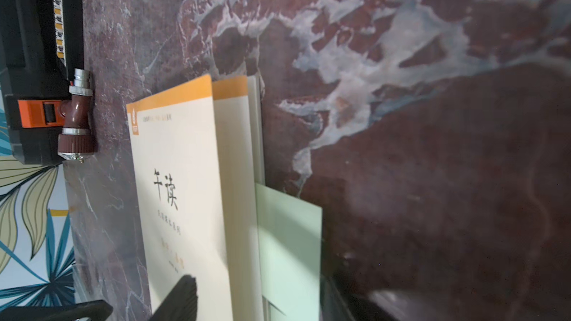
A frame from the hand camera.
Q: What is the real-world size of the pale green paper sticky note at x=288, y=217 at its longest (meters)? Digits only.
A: 0.057
